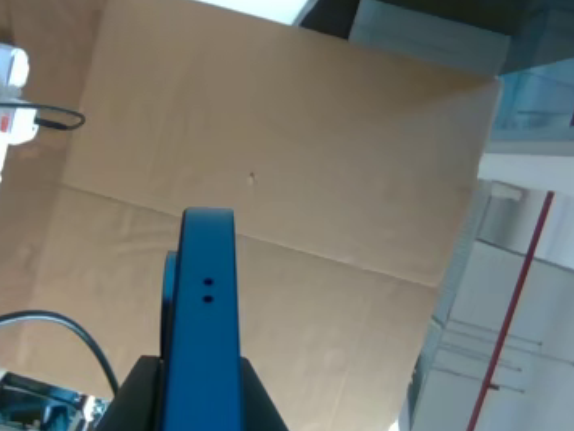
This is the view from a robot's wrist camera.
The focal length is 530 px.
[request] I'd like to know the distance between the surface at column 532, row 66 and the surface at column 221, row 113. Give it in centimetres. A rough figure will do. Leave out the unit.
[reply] 298
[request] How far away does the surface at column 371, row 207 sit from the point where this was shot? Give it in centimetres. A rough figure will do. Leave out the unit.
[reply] 105
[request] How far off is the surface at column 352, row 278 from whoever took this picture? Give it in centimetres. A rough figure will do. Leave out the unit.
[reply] 106
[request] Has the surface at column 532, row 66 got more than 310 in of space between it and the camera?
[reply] No
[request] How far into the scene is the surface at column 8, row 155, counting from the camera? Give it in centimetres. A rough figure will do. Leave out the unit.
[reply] 68
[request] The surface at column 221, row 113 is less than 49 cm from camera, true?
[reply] No
